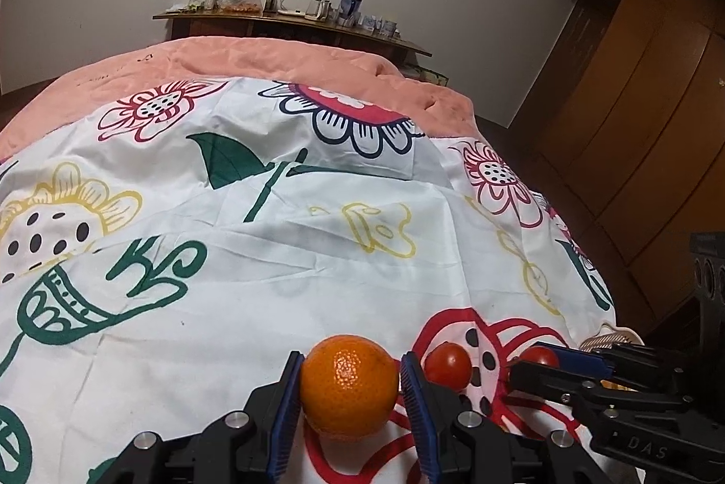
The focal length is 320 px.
Question: Not the length, the width: how wide is the orange mandarin located at column 349, row 387 in centimetres?
Answer: about 3.4 cm

Question: Is it the pink blanket located at column 277, row 57 or the orange mandarin located at column 349, row 387 that's farther from the camera?
Answer: the pink blanket

Question: distance camera the white flowered sheet located at column 303, row 264
Give it in centimetres.
Answer: about 18.8 cm

